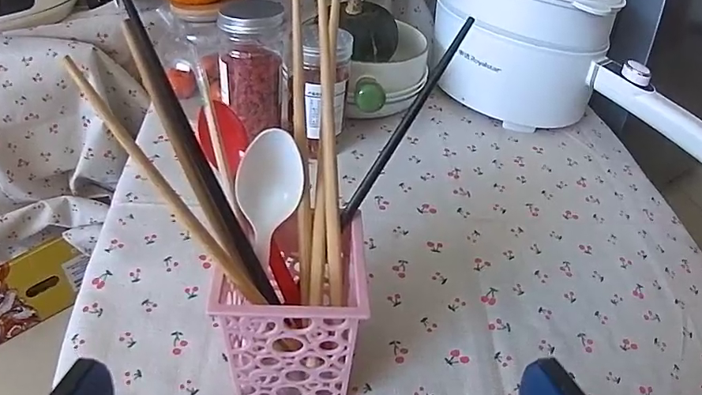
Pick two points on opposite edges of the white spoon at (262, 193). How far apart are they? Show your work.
True size ~ 3.6 cm
Opposite edges: (235, 179), (295, 210)
Size in the image = sqrt((295 - 235)**2 + (210 - 179)**2) = 68 px
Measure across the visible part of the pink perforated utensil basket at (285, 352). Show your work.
True size ~ 7.5 cm
Opposite edges: (217, 323), (369, 306)
Size in the image = sqrt((369 - 217)**2 + (323 - 306)**2) = 153 px
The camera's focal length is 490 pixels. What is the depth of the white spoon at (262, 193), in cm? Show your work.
Depth = focal length * true size / size in the image = 490 * 3.6 / 68 = 25.9 cm
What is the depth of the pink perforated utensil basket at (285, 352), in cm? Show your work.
Depth = focal length * true size / size in the image = 490 * 7.5 / 153 = 24.0 cm
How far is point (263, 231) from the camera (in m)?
0.26
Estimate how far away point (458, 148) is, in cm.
50.1
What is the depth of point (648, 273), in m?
0.37
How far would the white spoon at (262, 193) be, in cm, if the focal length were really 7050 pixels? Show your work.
Depth = focal length * true size / size in the image = 7050 * 3.6 / 68 = 373.2 cm
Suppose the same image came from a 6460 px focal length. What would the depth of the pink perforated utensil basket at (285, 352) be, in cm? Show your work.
Depth = focal length * true size / size in the image = 6460 * 7.5 / 153 = 316.7 cm
